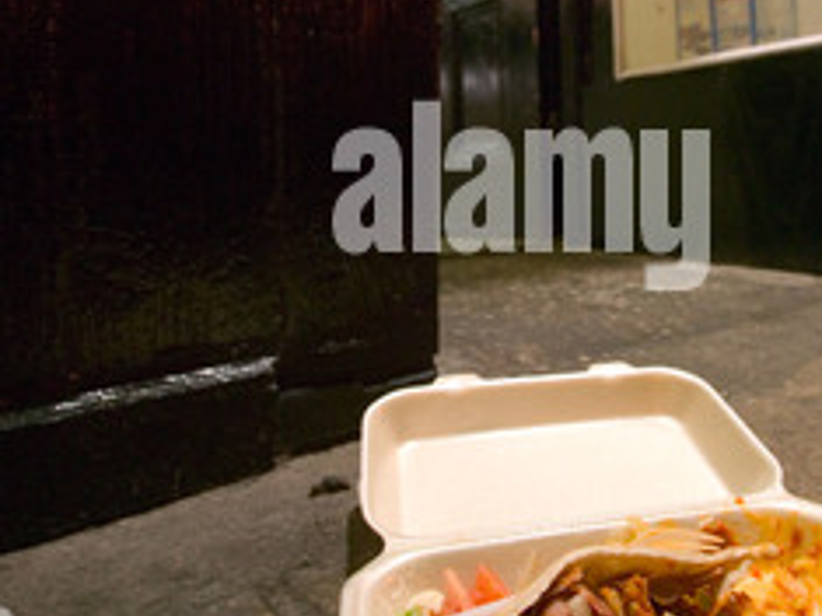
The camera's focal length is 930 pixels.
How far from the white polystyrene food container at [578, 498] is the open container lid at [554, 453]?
A string stretched from the open container lid at [554, 453] to the white polystyrene food container at [578, 498] would measure 48 mm.
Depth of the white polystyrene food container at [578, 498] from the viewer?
The estimated depth of the white polystyrene food container at [578, 498] from the camera is 405 mm.
